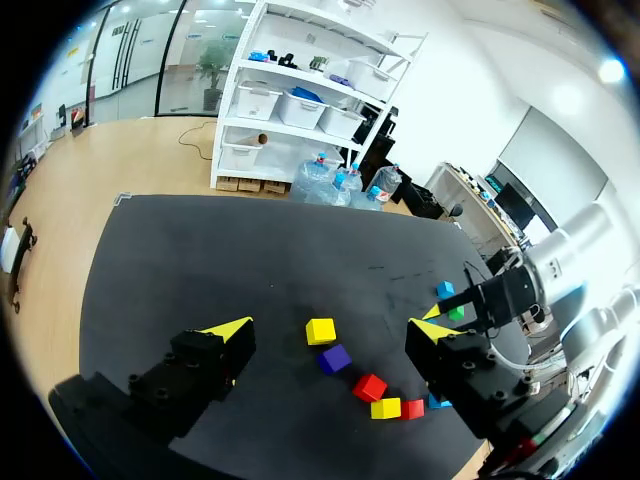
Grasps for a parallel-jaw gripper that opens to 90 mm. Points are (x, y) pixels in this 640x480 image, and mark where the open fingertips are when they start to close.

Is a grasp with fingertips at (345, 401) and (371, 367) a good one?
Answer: Yes

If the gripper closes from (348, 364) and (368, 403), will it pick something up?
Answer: No

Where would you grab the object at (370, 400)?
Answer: [[352, 409], [379, 372]]

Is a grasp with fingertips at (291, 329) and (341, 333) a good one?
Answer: Yes

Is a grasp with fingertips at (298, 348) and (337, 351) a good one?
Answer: No

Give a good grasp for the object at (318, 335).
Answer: [[294, 350], [338, 320]]

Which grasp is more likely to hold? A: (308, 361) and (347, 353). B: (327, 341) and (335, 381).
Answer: A

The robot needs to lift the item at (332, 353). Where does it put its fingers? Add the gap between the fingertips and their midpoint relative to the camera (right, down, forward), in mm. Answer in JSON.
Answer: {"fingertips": [[309, 374], [349, 350]], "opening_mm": 72, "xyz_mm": [2, 159, 254]}

